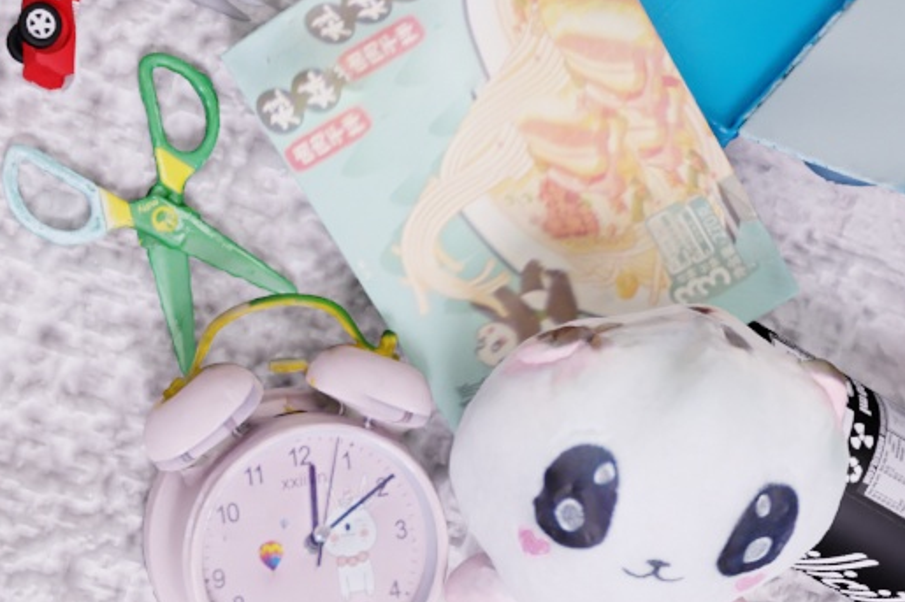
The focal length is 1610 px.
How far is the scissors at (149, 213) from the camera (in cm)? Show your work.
Opposite edges: (140, 60), (296, 288)
Actual size across the view ≈ 10.7 cm
Size in pixels = √((296 − 140)² + (288 − 60)²) = 276 px
Distance from the camera = focal length × actual size / size in pixels = 1610 × 10.7 / 276 = 62.4 cm
